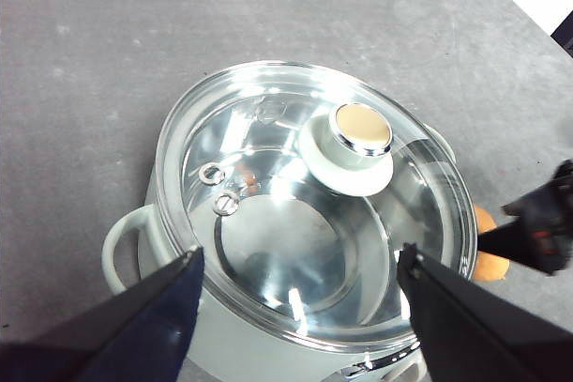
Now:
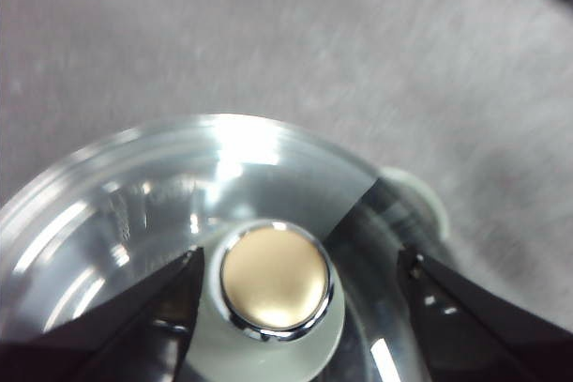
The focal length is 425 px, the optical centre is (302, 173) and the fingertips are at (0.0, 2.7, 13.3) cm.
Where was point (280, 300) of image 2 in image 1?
[367, 136]
